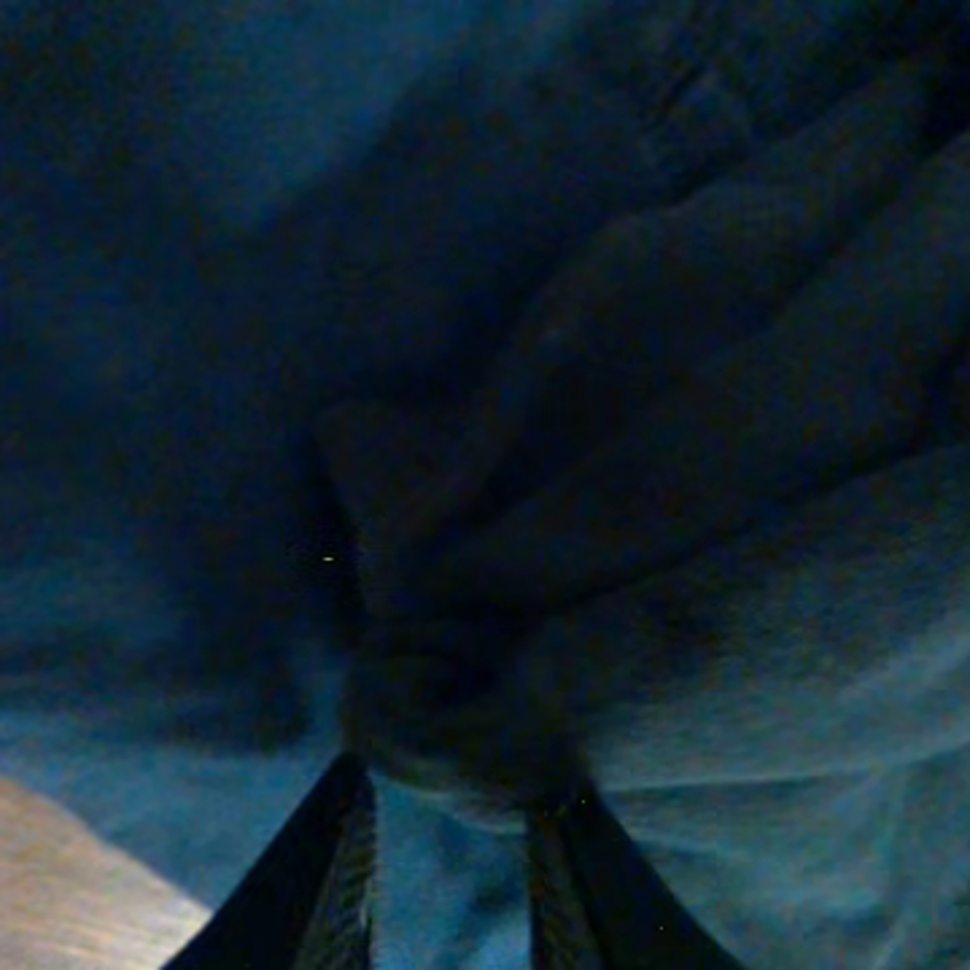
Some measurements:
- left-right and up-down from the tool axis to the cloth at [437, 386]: left by 0.3 centimeters, up by 3.1 centimeters
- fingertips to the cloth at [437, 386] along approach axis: 4.4 centimeters
